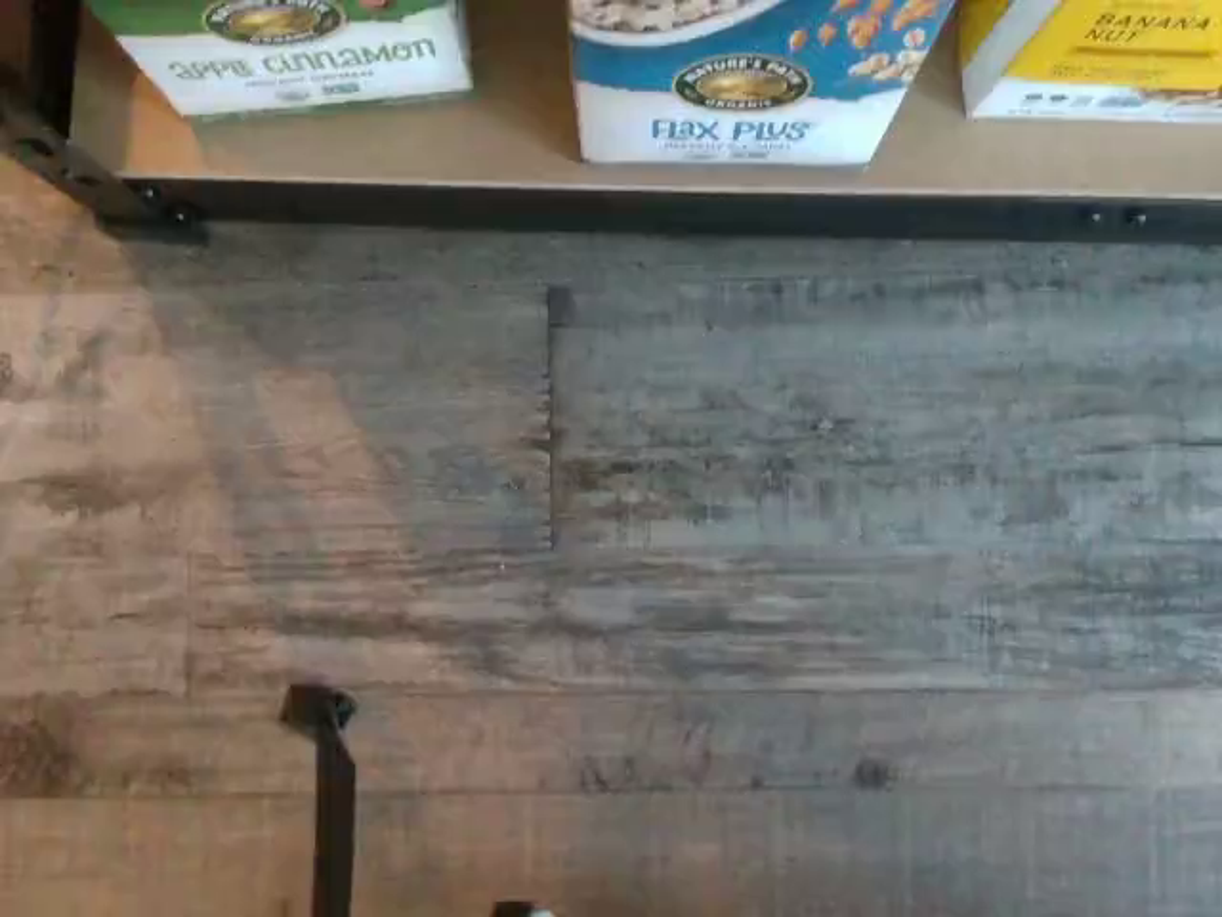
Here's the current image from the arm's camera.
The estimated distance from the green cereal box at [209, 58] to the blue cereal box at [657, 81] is seventeen centimetres.
